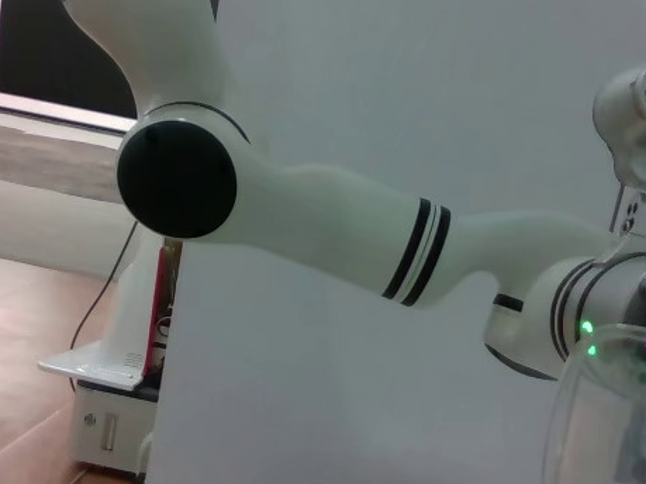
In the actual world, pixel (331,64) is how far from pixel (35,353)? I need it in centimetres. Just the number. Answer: 219.7
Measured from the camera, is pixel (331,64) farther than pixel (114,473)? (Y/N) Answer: N
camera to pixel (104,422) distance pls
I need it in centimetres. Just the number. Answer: 214.0
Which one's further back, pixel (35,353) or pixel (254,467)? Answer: pixel (35,353)
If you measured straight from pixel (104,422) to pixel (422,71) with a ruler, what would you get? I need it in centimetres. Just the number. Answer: 164.7
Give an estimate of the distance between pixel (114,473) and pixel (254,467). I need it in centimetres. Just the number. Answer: 146.3
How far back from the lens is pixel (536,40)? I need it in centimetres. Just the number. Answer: 71.5
